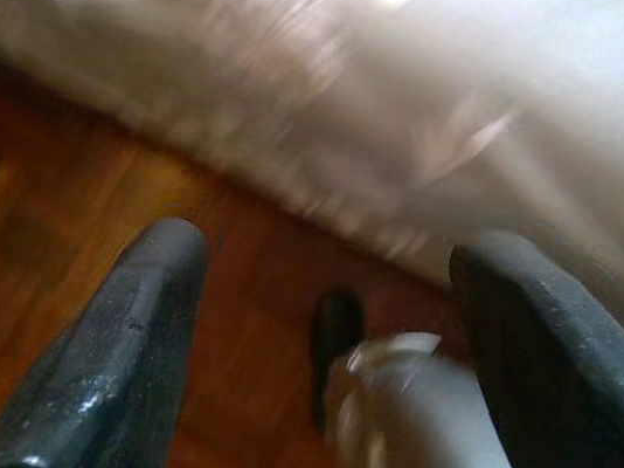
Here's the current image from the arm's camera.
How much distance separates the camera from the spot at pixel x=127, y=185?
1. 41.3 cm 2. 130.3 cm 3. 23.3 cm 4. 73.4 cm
4
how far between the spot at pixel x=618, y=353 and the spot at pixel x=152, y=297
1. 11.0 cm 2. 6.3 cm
2
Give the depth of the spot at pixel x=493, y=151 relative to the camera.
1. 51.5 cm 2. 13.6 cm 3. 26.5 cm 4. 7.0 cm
3
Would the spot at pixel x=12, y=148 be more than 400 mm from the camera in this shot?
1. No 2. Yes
2
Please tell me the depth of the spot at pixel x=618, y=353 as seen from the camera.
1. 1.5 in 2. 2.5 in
2
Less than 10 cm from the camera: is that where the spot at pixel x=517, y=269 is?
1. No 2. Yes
2
